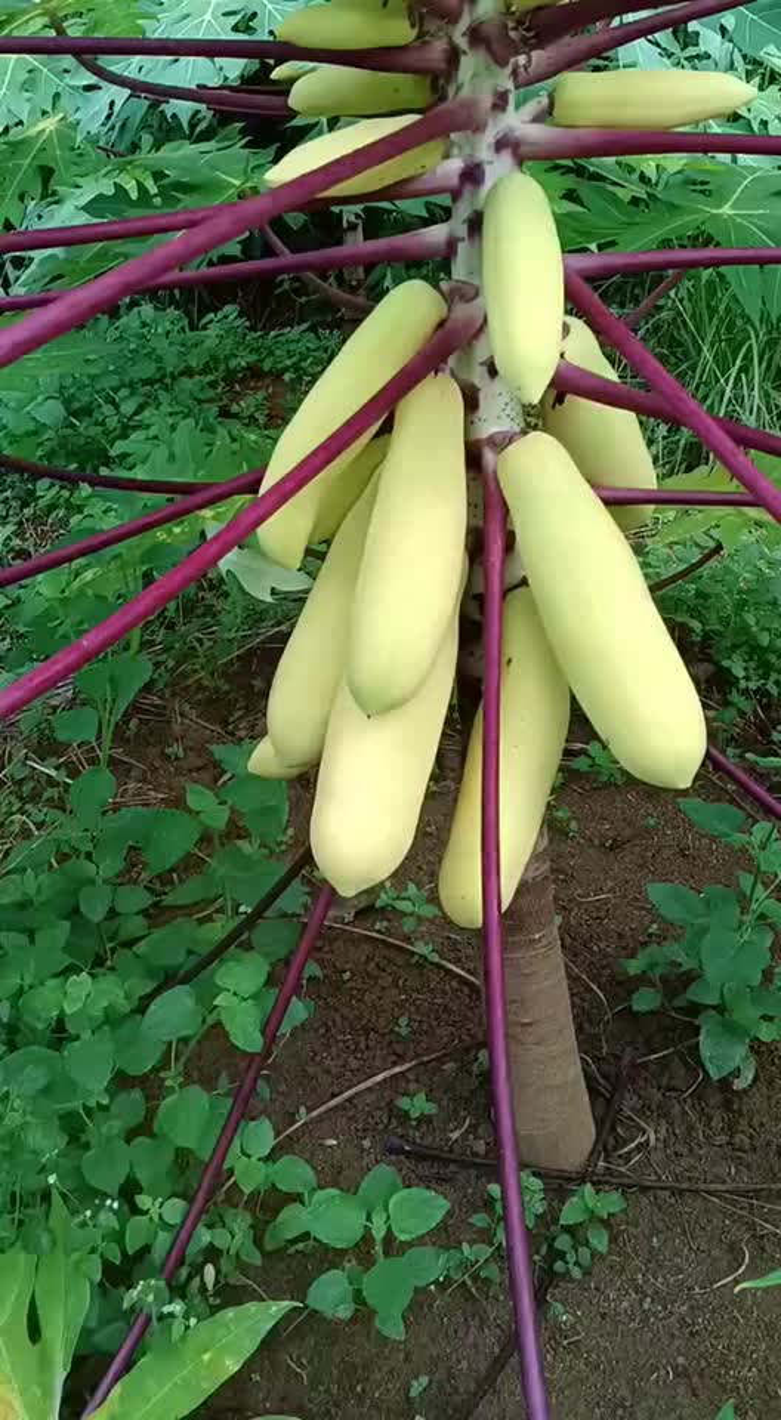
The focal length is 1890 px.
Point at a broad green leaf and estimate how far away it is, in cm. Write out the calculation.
Location: (59, 1303)
Edge pixels: (56, 1413), (59, 1200)
Apparent span = √((59 − 56)² + (1413 − 1200)²) = 213 px
Physical span ≈ 18.0 cm
Distance from the camera = focal length × physical span ÷ apparent span = 1890 × 18.0 ÷ 213 = 159.7 cm
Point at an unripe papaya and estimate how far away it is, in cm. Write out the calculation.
Location: (602, 617)
Edge pixels: (519, 440), (679, 786)
Apparent span = √((679 − 519)² + (786 − 440)²) = 381 px
Physical span ≈ 26.3 cm
Distance from the camera = focal length × physical span ÷ apparent span = 1890 × 26.3 ÷ 381 = 130.5 cm
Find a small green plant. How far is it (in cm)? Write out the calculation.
Location: (382, 1237)
Edge pixels: (308, 1198), (423, 1289)
Apparent span = √((423 − 308)² + (1289 − 1198)²) = 147 px
Physical span ≈ 13.7 cm
Distance from the camera = focal length × physical span ÷ apparent span = 1890 × 13.7 ÷ 147 = 176.1 cm
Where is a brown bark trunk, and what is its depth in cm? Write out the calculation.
Location: (543, 1030)
Edge pixels: (543, 829), (555, 1166)
Apparent span = √((555 − 543)² + (1166 − 829)²) = 337 px
Physical span ≈ 33.0 cm
Distance from the camera = focal length × physical span ÷ apparent span = 1890 × 33.0 ÷ 337 = 185.1 cm
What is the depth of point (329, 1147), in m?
2.074
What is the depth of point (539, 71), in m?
1.414
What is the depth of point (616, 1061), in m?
2.140
